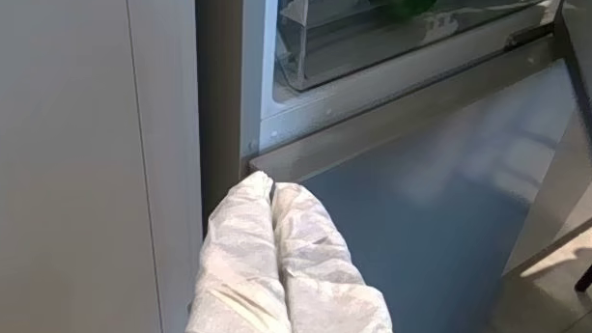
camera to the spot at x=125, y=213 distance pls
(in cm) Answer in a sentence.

The camera sees the spot at x=125, y=213 at a depth of 66.8 centimeters.

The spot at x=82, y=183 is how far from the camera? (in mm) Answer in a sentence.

Relative to the camera, the spot at x=82, y=183 sits at a depth of 610 millimeters.

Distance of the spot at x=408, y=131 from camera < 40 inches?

Yes

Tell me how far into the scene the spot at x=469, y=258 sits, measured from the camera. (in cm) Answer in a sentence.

The spot at x=469, y=258 appears at a camera distance of 114.6 centimeters.

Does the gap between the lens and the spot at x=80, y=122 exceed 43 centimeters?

Yes

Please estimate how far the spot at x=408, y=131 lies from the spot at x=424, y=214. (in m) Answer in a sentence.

In the real scene, the spot at x=408, y=131 and the spot at x=424, y=214 are separated by 0.184 meters, point to point.

